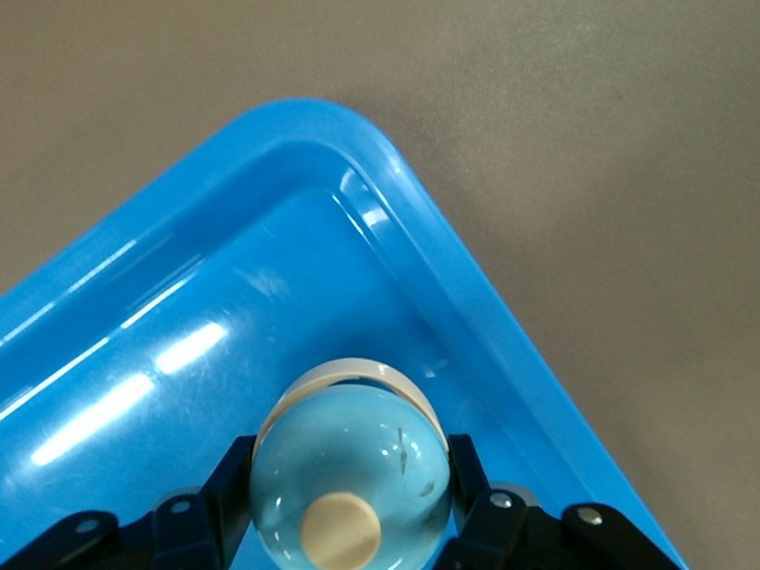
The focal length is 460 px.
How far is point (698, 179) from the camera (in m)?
0.176
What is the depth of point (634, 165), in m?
0.176
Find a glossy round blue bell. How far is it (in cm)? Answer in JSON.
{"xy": [352, 495], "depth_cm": 11.4}
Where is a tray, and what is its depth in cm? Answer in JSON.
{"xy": [291, 248], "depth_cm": 17.4}
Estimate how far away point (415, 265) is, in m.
0.163
